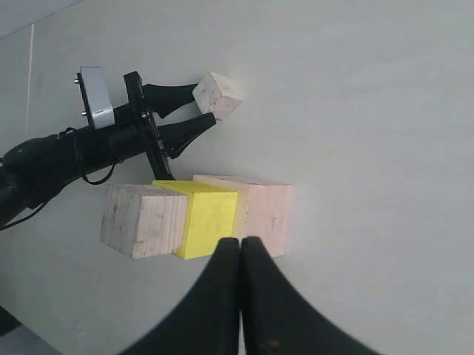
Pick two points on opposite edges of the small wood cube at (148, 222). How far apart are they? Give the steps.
Physical size ~ 7.0 cm
Edge pixels: (104, 215), (184, 229)
Size in pixels = sqrt((184 - 104)**2 + (229 - 215)**2) = 81 px
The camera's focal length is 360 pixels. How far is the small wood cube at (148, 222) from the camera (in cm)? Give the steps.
Distance = focal length * physical size / size in pixels = 360 * 7.0 / 81 = 31.1 cm
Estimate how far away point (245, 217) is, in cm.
36.9
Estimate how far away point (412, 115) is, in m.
0.35
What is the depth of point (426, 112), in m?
0.34
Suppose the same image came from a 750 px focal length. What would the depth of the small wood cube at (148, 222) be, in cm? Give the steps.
Distance = focal length * physical size / size in pixels = 750 * 7.0 / 81 = 64.8 cm
